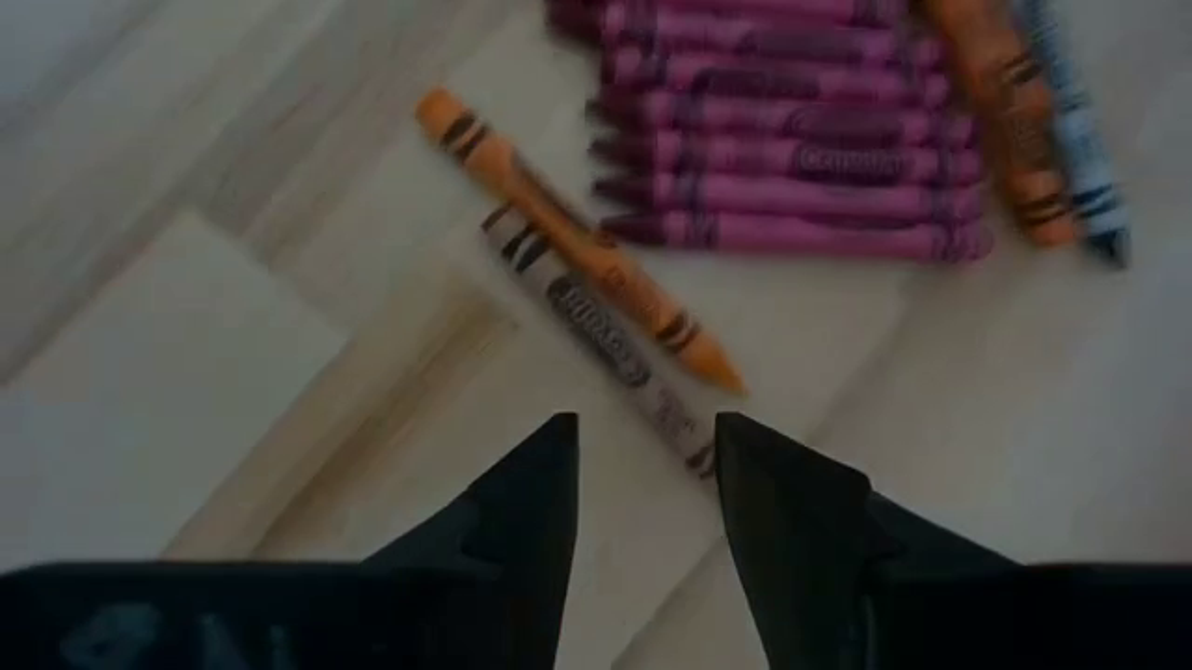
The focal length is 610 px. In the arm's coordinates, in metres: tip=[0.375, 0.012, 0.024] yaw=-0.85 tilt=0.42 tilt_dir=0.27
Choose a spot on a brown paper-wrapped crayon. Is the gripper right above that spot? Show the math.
Brown paper-wrapped crayon: pixel (596, 343)
Spot straight below the gripper: (622, 427)
Error right in the image ~ -0.007 m
Error up in the image ~ 0.019 m
Image right, in the arm's axes = (cos(yaw), sin(yaw)) = (cos(-0.85), sin(-0.85)) = (0.660, -0.751)
Image up, in the arm's axes = (-sin(yaw), cos(yaw)) = (0.751, 0.660)
Move = error right * image right + error up * image up = -0.007 * (0.660, -0.751) + 0.019 * (0.751, 0.660) = (0.010, 0.018) m
Goal = tip + move = (0.375, 0.012) + (0.010, 0.018) = (0.385, 0.030) m
Distance to move = sqrt(0.010**2 + 0.018**2) = 0.021 m
Lined up (within 0.02 m)? 0.021 >= 0.02, so no
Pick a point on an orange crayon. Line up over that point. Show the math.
Orange crayon: pixel (580, 242)
Spot straight below the gripper: (622, 427)
Error right in the image ~ -0.011 m
Error up in the image ~ 0.040 m
Image right, in the arm's axes = (cos(yaw), sin(yaw)) = (cos(-0.85), sin(-0.85)) = (0.660, -0.751)
Image up, in the arm's axes = (-sin(yaw), cos(yaw)) = (0.751, 0.660)
Move = error right * image right + error up * image up = -0.011 * (0.660, -0.751) + 0.040 * (0.751, 0.660) = (0.023, 0.035) m
Goal = tip + move = (0.375, 0.012) + (0.023, 0.035) = (0.398, 0.047) m
Distance to move = sqrt(0.023**2 + 0.035**2) = 0.042 m
Already lined up (within 0.02 m)? 0.042 >= 0.02, so no
